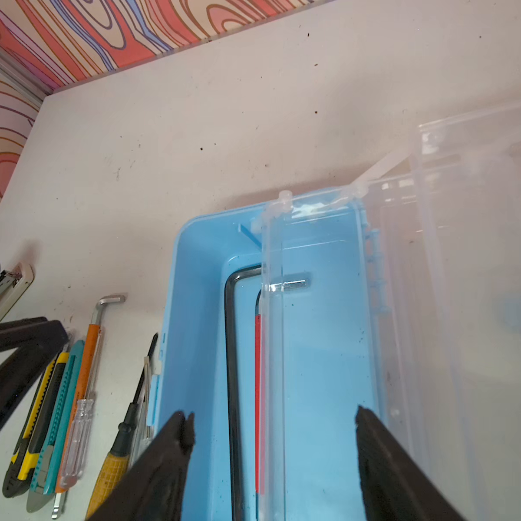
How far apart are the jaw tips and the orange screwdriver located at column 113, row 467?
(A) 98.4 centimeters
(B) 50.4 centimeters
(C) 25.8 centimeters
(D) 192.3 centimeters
C
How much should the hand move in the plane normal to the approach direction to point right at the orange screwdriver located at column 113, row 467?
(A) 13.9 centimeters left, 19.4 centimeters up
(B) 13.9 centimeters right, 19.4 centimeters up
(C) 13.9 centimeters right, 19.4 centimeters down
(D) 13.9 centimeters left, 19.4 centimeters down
D
